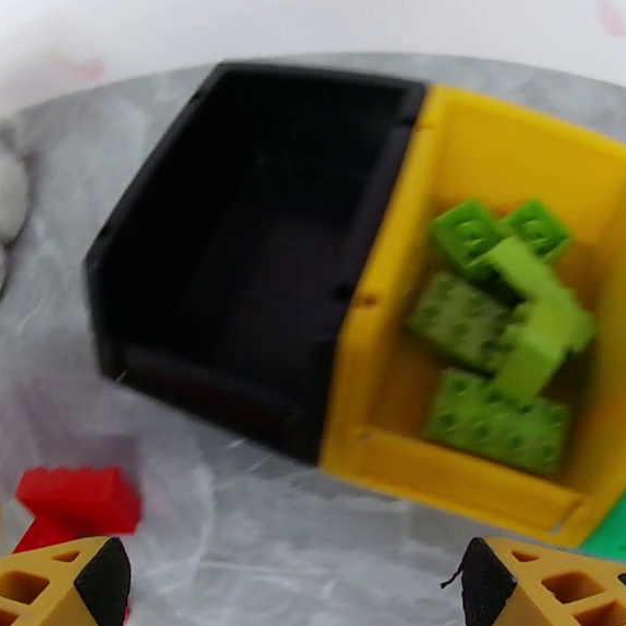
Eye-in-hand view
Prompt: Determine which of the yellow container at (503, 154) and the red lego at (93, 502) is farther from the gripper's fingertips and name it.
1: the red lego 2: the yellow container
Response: 2

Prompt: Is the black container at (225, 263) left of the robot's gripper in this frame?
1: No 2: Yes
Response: 2

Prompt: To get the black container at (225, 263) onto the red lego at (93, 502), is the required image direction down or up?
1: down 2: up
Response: 1

